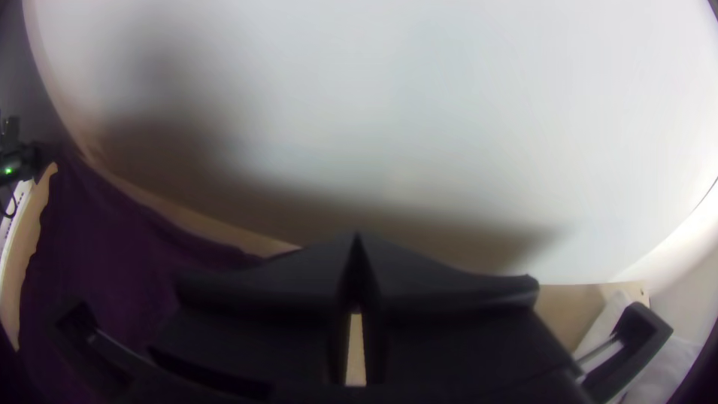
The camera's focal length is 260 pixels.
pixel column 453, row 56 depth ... 0.16 meters.
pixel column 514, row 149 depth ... 0.22 meters.
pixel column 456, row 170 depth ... 0.26 meters.
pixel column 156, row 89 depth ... 0.24 meters.
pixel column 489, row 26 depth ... 0.13 meters.
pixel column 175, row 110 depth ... 0.26 meters.
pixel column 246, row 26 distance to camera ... 0.17 meters.
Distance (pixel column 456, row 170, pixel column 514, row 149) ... 0.07 meters.
